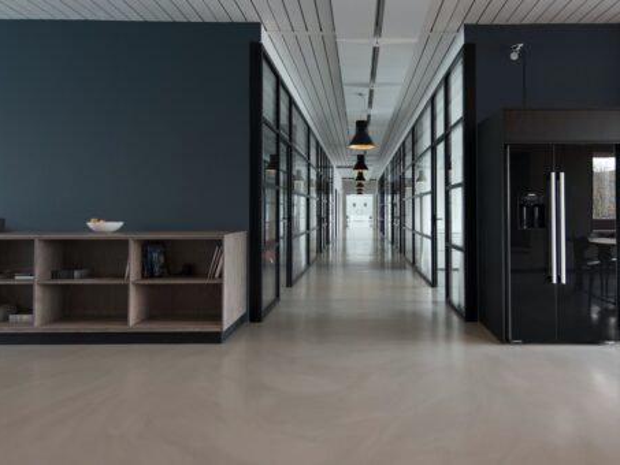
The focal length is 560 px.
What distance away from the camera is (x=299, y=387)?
149 inches

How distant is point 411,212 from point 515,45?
634 centimetres

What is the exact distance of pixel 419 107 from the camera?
10.1 m

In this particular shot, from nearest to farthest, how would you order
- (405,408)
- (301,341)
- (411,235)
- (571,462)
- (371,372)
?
(571,462) → (405,408) → (371,372) → (301,341) → (411,235)

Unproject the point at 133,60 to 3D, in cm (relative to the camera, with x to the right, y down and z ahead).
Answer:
(-183, -178, 589)

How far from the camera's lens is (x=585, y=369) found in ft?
13.5

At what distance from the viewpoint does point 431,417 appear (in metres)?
3.17

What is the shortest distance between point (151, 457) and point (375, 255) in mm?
12590

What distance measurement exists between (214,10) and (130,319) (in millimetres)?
3108

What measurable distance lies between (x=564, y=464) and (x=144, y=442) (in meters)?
2.06

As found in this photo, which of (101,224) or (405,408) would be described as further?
(101,224)

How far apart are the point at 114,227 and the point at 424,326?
323 cm

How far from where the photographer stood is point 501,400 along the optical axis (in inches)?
136

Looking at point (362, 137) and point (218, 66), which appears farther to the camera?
point (362, 137)

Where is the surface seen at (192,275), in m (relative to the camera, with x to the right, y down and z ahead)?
(-1.16, 0.43, 5.61)

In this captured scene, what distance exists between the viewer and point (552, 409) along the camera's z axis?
327 cm

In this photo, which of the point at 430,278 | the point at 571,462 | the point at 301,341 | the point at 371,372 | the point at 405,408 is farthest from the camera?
the point at 430,278

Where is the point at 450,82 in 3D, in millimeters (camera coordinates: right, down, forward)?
(1775, -1884, 6949)

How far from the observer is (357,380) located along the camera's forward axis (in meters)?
3.90

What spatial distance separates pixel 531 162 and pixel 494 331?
163 cm

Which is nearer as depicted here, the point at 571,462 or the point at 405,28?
the point at 571,462

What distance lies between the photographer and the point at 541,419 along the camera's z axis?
3115mm

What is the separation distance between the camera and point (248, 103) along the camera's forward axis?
5.88 meters
